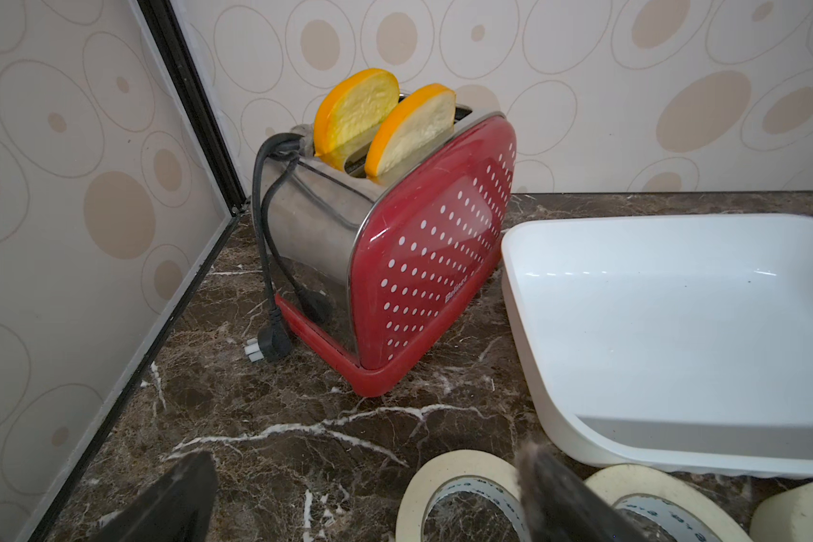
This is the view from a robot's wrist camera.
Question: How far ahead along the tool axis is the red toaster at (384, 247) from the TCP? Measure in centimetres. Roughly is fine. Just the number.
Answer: 15

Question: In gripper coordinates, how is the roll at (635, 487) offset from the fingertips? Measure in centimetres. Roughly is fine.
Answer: 20 right, then 14 down, then 8 forward

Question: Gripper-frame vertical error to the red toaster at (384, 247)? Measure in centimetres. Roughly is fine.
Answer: 1 up

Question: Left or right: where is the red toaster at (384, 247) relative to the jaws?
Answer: right

